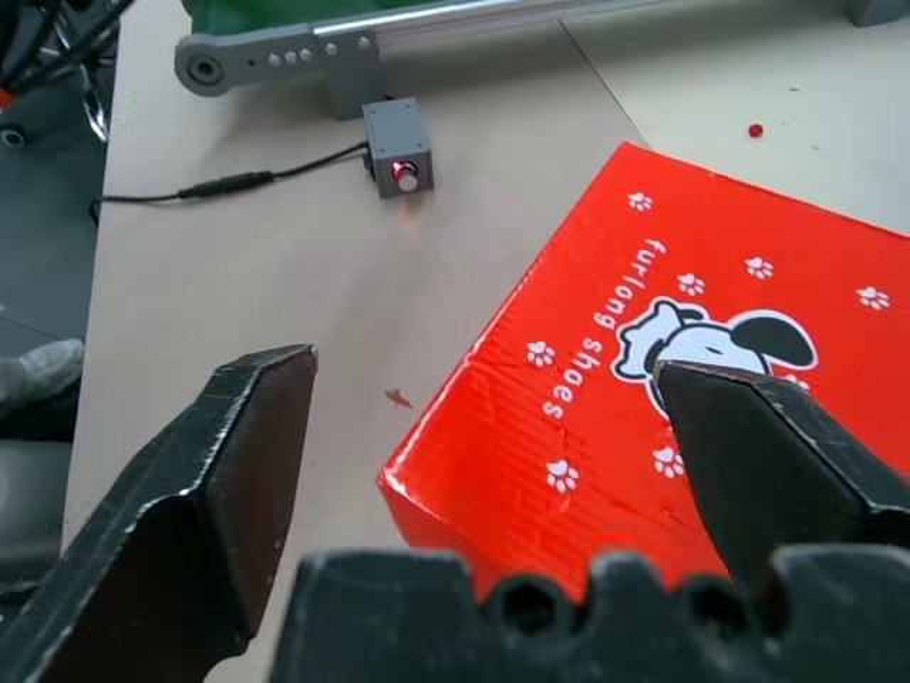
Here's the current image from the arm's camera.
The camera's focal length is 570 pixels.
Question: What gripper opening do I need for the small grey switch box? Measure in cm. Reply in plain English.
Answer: 3.9cm wide.

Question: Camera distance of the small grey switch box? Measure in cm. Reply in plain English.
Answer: It's 35.9cm away.

